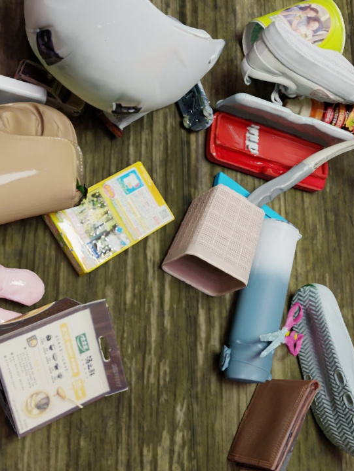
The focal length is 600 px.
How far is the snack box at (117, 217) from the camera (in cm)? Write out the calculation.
Edges: (61, 247), (157, 188)
Physical span across the line of sight ≈ 13.8 cm
Apparent span = sqrt((157 - 61)^2 + (247 - 188)^2) = 113 px
Distance = focal length * physical span / apparent span = 600 * 13.8 / 113 = 73.3 cm
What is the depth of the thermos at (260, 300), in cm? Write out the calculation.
Edges: (276, 219), (243, 382)
Physical span across the line of sight ≈ 22.0 cm
Apparent span = sqrt((276 - 243)^2 + (382 - 219)^2) = 166 px
Distance = focal length * physical span / apparent span = 600 * 22.0 / 166 = 79.5 cm
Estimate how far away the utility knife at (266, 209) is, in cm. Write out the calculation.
Edges: (214, 176), (290, 223)
Physical span across the line of sight ≈ 12.6 cm
Apparent span = sqrt((290 - 214)^2 + (223 - 176)^2) = 89 px
Distance = focal length * physical span / apparent span = 600 * 12.6 / 89 = 84.9 cm
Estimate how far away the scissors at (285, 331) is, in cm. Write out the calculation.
Edges: (295, 302), (295, 355)
Physical span across the line of sight ≈ 6.8 cm
Apparent span = 355 - 302 = 53 px
Distance = focal length * physical span / apparent span = 600 * 6.8 / 53 = 77.0 cm
